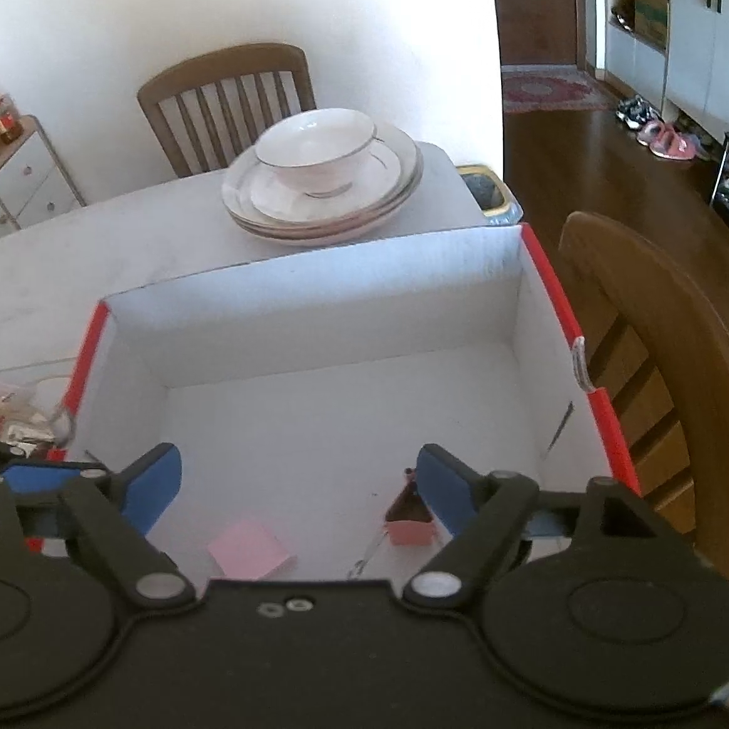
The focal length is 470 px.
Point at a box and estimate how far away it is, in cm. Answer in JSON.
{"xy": [298, 379], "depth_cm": 34.2}
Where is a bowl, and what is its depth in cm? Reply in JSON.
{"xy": [315, 150], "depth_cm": 40.5}
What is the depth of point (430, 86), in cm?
103.8
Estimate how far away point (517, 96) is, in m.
2.02
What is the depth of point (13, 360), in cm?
45.4
